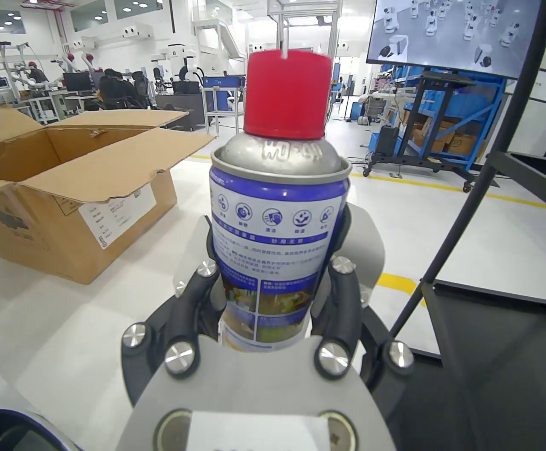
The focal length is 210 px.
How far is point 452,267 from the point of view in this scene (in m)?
1.160

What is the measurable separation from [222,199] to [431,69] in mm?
2754

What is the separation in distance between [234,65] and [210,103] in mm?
2529

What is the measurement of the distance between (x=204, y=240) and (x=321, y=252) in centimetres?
5.7

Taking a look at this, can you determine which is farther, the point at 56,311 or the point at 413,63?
the point at 413,63

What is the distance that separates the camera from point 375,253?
0.289ft

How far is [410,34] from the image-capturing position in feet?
5.288

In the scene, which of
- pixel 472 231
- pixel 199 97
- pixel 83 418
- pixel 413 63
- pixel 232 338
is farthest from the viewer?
pixel 199 97

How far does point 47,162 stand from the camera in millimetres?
428

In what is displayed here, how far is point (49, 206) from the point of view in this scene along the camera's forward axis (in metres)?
0.215

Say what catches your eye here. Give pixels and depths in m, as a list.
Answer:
- box (85,188): 0.187 m
- can (277,213): 0.075 m

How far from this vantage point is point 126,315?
9.67 inches

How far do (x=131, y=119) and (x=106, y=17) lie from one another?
794.4 cm

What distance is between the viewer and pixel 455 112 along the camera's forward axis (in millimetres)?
2112

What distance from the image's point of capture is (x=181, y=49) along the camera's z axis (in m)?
4.027

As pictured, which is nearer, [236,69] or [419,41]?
[419,41]

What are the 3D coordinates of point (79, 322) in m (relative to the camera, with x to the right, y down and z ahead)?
(-0.230, 0.125, 0.235)

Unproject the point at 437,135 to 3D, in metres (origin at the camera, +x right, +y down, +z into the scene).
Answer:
(1.947, -0.973, 2.198)
